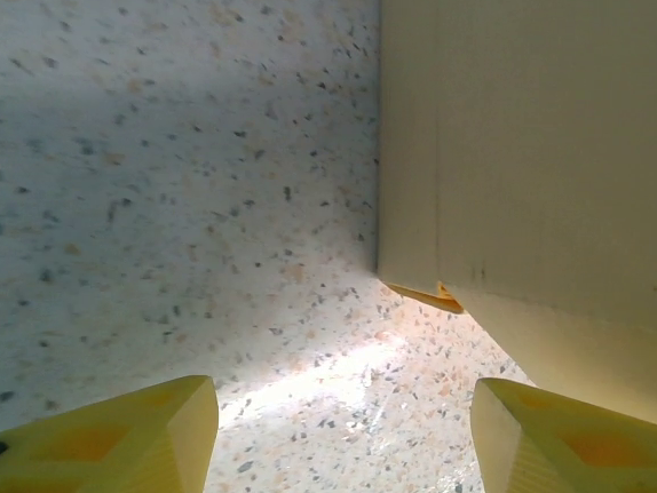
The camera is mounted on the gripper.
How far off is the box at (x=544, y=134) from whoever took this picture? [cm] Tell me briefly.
Roughly 8.1 cm.
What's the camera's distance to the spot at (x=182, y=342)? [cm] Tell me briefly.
The camera is 12.3 cm from the spot at (x=182, y=342).
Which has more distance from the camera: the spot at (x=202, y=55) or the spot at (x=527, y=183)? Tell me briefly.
The spot at (x=202, y=55), by depth.
